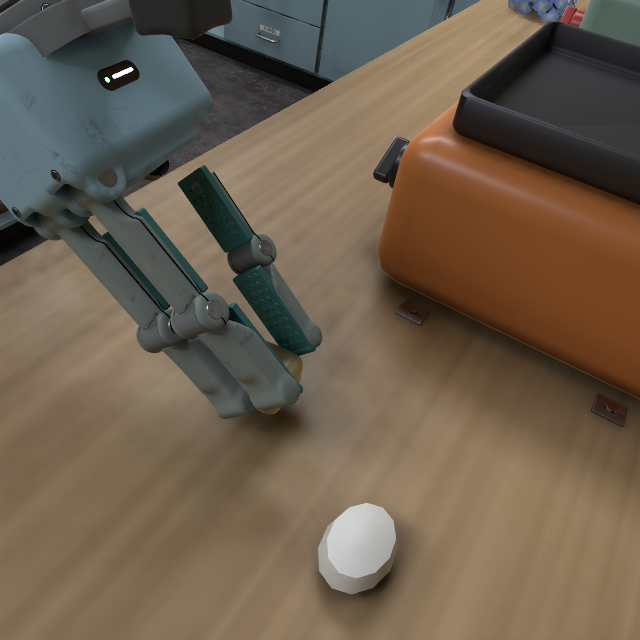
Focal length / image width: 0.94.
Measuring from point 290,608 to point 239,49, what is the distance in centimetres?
289.8

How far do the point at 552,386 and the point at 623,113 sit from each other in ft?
0.56

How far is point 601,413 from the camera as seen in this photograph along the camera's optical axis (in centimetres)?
32.2

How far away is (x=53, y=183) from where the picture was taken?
20.3 cm

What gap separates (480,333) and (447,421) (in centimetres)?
7.4

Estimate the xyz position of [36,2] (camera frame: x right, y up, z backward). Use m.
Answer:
(-0.093, 0.104, -0.197)

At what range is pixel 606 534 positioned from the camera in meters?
0.27

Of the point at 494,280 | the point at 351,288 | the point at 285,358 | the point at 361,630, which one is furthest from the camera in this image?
the point at 351,288

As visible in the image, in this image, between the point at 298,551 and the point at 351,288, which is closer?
the point at 298,551

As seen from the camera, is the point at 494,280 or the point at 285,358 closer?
the point at 285,358

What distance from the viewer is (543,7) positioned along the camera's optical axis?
0.83 m

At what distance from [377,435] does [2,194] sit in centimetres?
19.2

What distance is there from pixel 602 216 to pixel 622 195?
1.5cm

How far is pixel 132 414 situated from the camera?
28.4 centimetres

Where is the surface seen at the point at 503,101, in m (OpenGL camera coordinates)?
(0.106, 0.127, -0.349)

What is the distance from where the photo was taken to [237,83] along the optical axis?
2635 millimetres

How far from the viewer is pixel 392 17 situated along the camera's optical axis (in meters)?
2.25

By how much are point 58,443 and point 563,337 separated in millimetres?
258

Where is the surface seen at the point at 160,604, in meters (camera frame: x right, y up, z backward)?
(-0.060, -0.106, -0.225)

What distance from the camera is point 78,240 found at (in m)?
0.23

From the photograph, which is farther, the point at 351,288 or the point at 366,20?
the point at 366,20

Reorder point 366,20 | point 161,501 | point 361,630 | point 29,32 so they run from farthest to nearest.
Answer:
1. point 366,20
2. point 161,501
3. point 361,630
4. point 29,32

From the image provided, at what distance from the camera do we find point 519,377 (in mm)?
336
